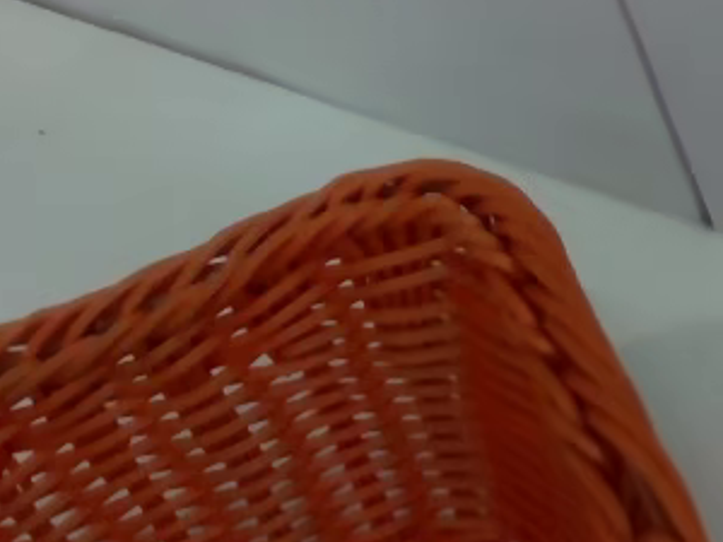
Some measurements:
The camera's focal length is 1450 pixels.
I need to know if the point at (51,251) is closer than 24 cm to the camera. Nope.
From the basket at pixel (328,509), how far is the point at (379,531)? Roughly 14 mm.
